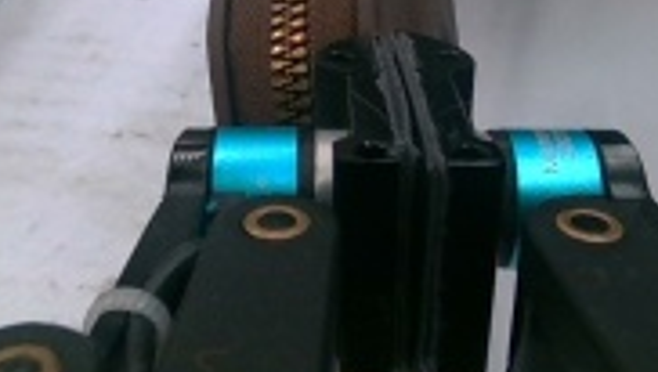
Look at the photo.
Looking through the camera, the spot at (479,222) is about 85 mm away.
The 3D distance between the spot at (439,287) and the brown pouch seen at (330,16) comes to 54 mm.
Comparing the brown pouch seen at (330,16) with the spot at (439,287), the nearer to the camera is the spot at (439,287).
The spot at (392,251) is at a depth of 86 mm.
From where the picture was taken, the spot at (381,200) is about 84 mm away.
